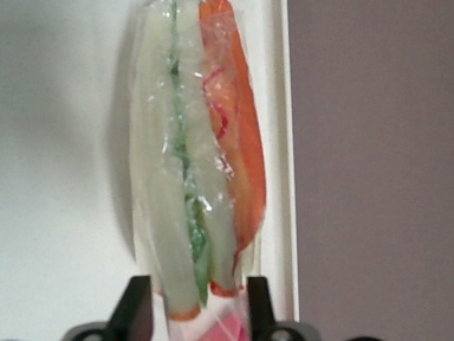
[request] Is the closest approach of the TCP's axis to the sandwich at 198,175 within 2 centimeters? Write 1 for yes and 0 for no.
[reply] 0
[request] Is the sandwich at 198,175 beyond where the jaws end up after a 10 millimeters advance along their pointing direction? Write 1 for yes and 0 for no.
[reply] 1
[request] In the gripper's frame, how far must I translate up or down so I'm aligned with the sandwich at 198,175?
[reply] up 3.8 centimeters
